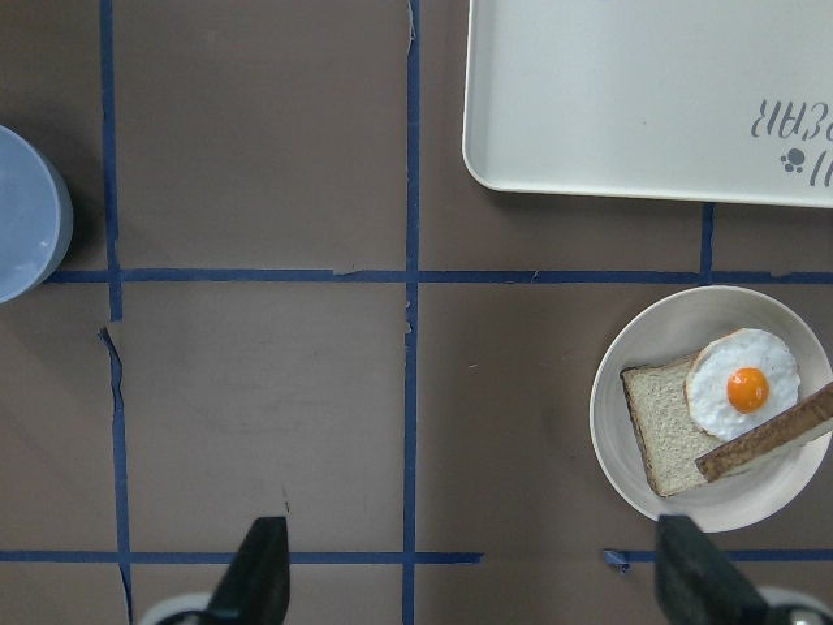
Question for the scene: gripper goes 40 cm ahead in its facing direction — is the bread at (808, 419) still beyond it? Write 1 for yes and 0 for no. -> 0
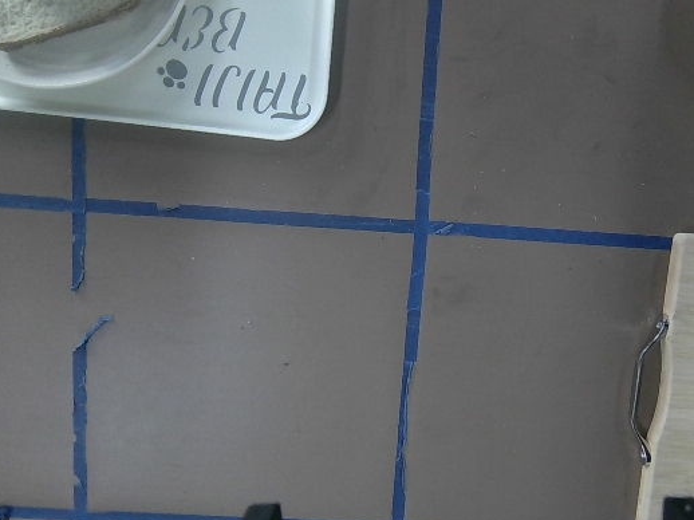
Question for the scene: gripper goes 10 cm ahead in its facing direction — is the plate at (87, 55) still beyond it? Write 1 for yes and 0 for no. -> 1
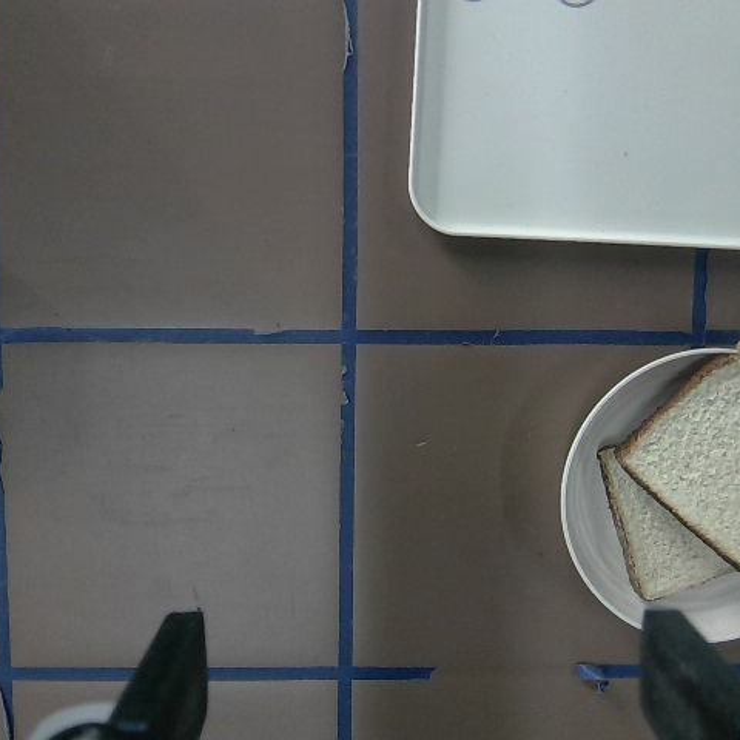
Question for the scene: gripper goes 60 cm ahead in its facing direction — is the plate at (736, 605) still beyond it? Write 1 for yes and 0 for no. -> 0
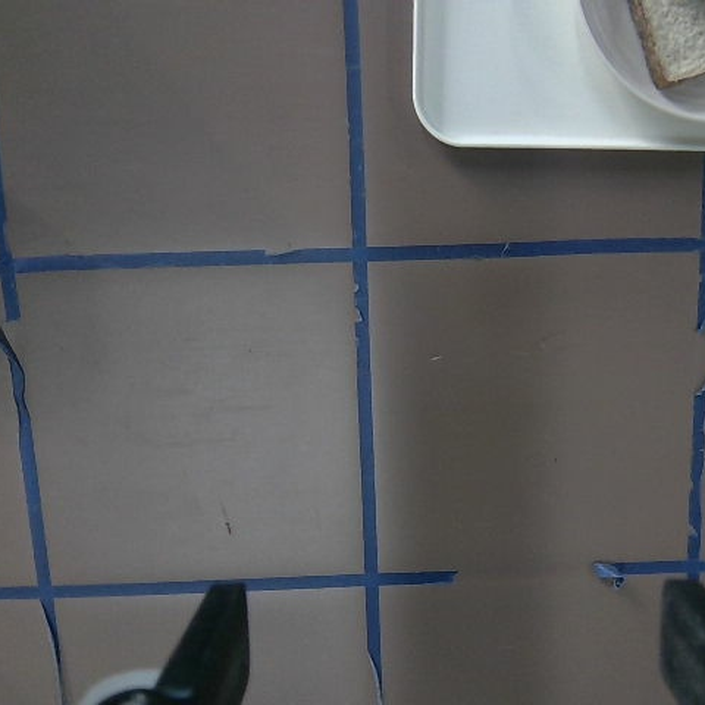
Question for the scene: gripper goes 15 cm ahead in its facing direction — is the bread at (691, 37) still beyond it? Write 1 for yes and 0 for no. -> 1
